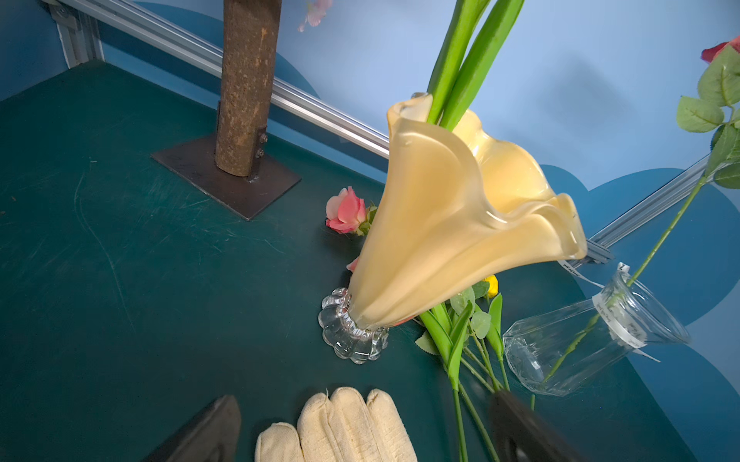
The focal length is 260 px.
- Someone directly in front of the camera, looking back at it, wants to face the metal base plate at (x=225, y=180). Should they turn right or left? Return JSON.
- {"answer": "right"}
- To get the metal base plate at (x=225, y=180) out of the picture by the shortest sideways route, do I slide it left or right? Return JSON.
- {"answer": "left"}
